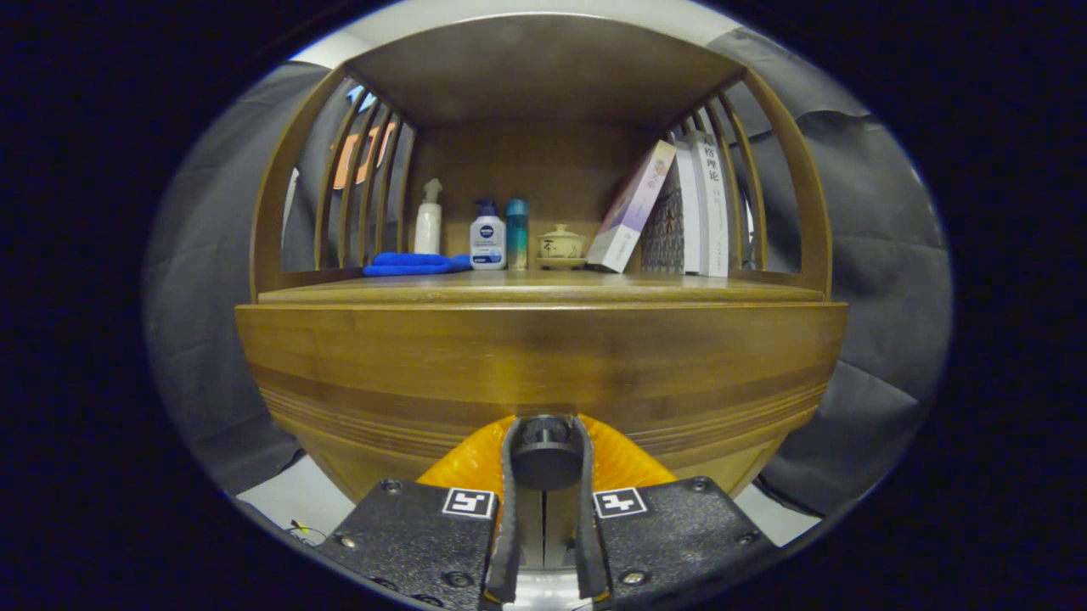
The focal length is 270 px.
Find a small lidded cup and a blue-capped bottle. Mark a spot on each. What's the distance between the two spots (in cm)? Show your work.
Small lidded cup: at (561, 244), depth ~ 41.1 cm
Blue-capped bottle: at (487, 237), depth ~ 43.9 cm
Gap in the image plane ~ 12.6 cm
Depth gap = 43.9 - 41.1 = 2.8 cm
Total distance = sqrt(gap in the image plane**2 + depth gap**2) = sqrt(12.6**2 + 2.8**2) = 12.9 cm
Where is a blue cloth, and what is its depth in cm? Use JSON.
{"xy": [412, 264], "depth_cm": 34.8}
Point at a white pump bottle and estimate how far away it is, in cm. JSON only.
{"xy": [429, 221], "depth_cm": 43.6}
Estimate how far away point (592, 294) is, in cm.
15.0
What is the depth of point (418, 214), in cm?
43.7
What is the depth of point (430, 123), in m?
0.409
